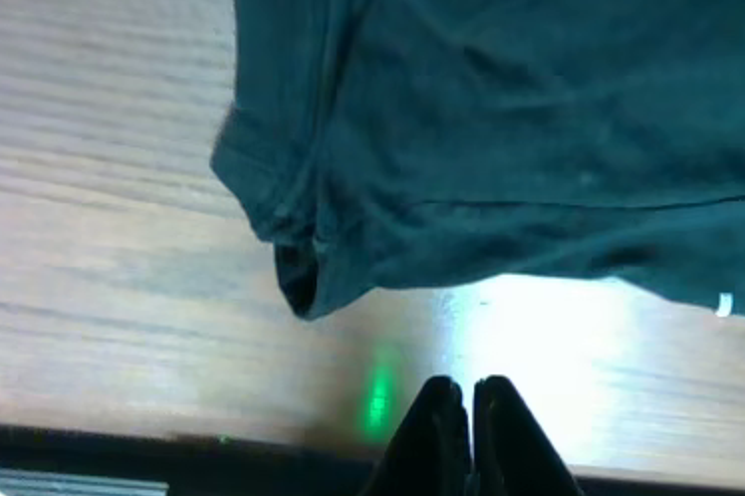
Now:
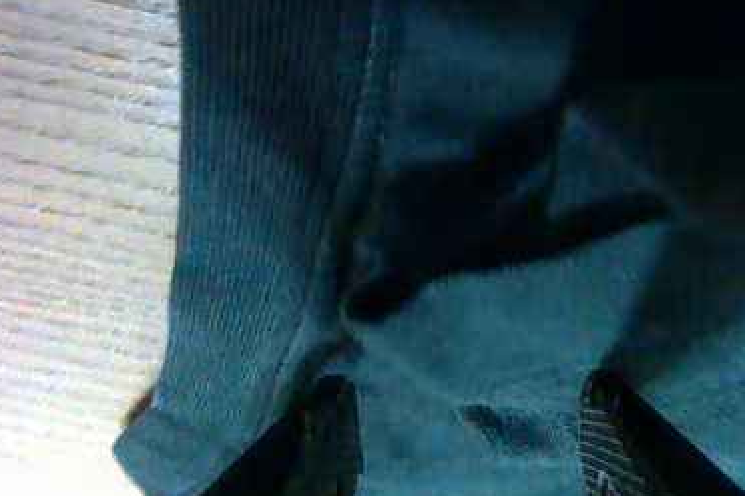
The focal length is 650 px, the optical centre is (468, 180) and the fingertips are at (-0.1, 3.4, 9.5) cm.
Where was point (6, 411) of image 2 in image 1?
[128, 145]
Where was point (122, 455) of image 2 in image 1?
[218, 161]
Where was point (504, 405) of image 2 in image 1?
[497, 49]
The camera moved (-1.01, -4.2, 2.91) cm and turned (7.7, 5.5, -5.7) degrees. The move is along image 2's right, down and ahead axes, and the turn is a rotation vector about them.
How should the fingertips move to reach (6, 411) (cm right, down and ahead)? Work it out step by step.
In image 1: (128, 145)
Lens distortion: small
Without the rotation = (128, 145) rotated by (-7.7, -5.5, 5.7) degrees = (46, 194)
Shift in y = 194 − 411 = -217 px
Pixels from centre = 194 − 180 = 14 px
Depth = (focal length × move down − pixels from centre × move ahead) / shift = (650 × (-4.2) − 14 × 2.91) / (-217) = (-2730 − 40.74) / (-217) = -2770.74 / (-217) = 12.8 cm
Right of the camera = (x − centre x) × depth / focal length = (6 − 468) × 12.8 / 650 = -9.1 cm
Down from the camera = (y − centre y) × depth / focal length = (411 − 180) × 12.8 / 650 = 4.5 cm
Offset = (right, down, depth) − fingertips = (-9.1, 4.5, 12.8) − (-0.1, 3.4, 9.5) = (-9.0, 1.1, 3.3) cm
Between the fingers? no
